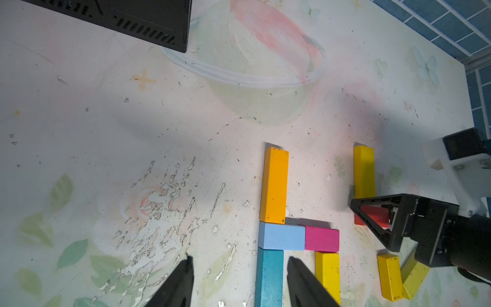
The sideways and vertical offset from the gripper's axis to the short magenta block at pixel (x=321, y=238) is 108 mm to the right and 104 mm down.
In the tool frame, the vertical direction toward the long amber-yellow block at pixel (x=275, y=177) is down.
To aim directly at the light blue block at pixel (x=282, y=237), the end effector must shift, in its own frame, down.
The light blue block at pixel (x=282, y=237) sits 132 mm from the gripper's fingertips.
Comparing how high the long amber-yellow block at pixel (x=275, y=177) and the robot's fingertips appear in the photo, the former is higher.
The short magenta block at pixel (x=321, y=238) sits 180 mm from the gripper's fingertips.
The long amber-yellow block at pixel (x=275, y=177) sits 135 mm from the gripper's fingertips.
